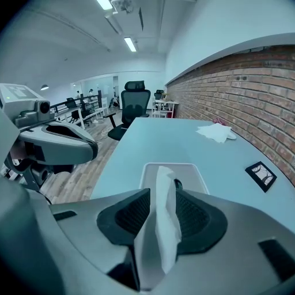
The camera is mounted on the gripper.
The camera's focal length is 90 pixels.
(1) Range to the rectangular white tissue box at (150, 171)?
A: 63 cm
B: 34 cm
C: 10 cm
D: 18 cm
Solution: D
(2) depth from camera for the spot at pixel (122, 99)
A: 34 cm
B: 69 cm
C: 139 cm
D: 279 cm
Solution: C
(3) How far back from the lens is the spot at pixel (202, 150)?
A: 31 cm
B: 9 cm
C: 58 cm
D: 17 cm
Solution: A
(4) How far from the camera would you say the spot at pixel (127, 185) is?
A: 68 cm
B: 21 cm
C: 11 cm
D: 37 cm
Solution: B
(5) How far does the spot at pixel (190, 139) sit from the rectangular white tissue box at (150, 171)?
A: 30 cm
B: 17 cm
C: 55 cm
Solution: A
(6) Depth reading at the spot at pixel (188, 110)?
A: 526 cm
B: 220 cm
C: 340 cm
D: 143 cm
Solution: D
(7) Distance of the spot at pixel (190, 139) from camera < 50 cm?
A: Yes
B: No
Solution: A
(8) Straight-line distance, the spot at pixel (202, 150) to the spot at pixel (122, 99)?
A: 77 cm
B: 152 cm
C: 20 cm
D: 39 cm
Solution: B
